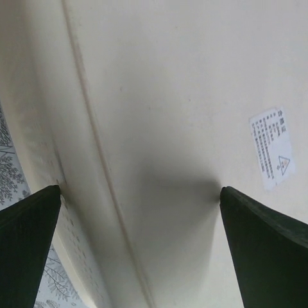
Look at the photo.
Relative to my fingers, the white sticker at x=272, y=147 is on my right.
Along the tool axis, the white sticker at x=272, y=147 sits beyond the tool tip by 29 mm.
